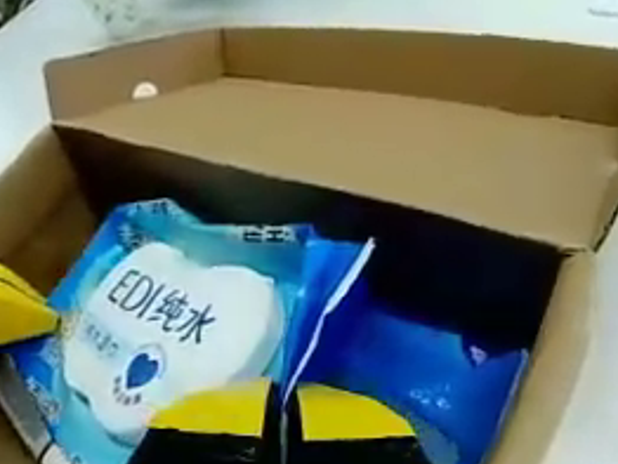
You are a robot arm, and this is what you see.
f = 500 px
**Question:** Estimate how far from the lens point (251,168) is. Use cm. Just the number.
**Answer:** 17.4

**Question:** How distant is point (251,168) from point (576,213), in cm? Just the number.
**Answer:** 10.9

**Question:** Roughly how much farther back than point (496,187) is point (109,267), in cm? Just the number.
**Answer:** 6.1

**Question:** Looking at this photo, what's the depth of point (220,161), in cm? Just the number.
**Answer:** 18.5

**Question:** Which one is more distant from the lens: point (201,41) or point (576,213)?
**Answer:** point (201,41)

**Question:** What's the length of the vector from point (496,187) to point (201,41), in cm? Just the number.
**Answer:** 27.7

**Question:** What depth does the camera see point (222,206) at, in cm? Just the number.
**Answer:** 20.2

